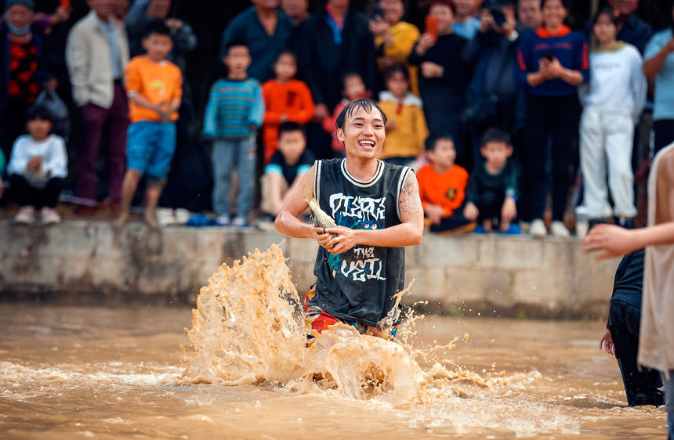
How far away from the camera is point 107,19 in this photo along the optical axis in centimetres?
1908

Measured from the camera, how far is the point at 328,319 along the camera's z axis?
941 cm

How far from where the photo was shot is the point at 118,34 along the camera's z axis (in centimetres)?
1903

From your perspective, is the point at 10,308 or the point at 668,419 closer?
the point at 668,419

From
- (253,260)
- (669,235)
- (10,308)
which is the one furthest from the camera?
(10,308)

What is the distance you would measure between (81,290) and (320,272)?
8.70m

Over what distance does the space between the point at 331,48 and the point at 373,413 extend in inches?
433

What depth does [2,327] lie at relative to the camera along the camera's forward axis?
1427 centimetres

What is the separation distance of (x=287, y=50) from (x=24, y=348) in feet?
23.6

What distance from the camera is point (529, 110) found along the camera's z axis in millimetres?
17609

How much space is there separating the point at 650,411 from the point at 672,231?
3.20 m

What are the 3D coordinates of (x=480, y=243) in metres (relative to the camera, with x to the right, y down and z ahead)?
(1.46, 0.24, 17.37)

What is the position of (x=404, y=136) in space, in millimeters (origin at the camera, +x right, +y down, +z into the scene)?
(733, -903, 18391)

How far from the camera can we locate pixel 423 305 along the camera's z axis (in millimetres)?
17359

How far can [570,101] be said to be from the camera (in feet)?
57.1

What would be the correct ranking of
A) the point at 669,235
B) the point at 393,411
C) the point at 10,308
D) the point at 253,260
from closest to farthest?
the point at 669,235
the point at 393,411
the point at 253,260
the point at 10,308

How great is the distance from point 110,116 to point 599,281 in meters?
5.83

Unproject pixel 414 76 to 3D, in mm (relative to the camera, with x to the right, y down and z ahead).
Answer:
(882, -1627, 19234)

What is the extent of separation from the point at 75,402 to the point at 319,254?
1940 millimetres

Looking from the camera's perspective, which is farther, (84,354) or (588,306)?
(588,306)

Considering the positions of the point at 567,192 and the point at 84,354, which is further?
the point at 567,192

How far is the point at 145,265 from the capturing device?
17891mm

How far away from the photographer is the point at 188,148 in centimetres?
2055
